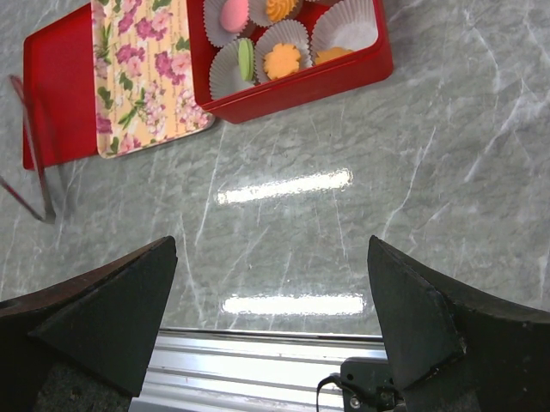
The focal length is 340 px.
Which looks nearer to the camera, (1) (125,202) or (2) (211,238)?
(2) (211,238)

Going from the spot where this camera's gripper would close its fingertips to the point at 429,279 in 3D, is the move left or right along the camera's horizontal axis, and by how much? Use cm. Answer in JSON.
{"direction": "right", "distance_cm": 4.7}

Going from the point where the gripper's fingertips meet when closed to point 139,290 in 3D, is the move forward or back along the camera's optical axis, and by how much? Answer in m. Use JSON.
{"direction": "back", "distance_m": 0.036}

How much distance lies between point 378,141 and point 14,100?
69.1cm

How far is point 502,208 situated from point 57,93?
2.212ft

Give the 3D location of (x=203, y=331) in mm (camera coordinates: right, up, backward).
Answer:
(-98, -158, -417)

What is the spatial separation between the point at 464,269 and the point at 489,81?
16.9cm

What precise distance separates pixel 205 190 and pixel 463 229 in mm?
290

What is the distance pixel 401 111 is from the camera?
1.077 feet

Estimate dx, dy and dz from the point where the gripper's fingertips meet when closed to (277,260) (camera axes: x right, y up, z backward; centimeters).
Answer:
(0.0, -4.4, -22.8)

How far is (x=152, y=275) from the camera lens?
0.124 m

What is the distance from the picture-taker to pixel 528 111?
284 millimetres

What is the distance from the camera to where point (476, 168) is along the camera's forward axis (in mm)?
298

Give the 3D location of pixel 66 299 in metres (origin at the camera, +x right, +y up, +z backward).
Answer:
(-0.051, -0.023, -0.079)

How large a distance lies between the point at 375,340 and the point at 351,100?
0.242 metres

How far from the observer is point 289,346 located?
0.365m

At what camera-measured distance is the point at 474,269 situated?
29.4 cm

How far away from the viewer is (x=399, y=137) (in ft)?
1.076

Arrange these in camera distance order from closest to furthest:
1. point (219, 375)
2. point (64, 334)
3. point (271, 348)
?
point (64, 334) → point (271, 348) → point (219, 375)

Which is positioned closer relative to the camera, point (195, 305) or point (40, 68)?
point (195, 305)

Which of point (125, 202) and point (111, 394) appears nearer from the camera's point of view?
point (111, 394)

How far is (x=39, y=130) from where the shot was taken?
0.594 metres

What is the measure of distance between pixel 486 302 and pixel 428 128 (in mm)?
273

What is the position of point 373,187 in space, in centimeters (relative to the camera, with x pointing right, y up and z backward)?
(9.1, 1.7, -33.6)

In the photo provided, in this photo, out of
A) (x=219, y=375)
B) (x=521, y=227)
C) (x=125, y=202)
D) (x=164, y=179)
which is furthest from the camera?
(x=125, y=202)

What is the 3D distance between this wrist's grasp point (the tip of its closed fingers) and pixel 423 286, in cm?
7.4

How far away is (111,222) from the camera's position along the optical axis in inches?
19.68
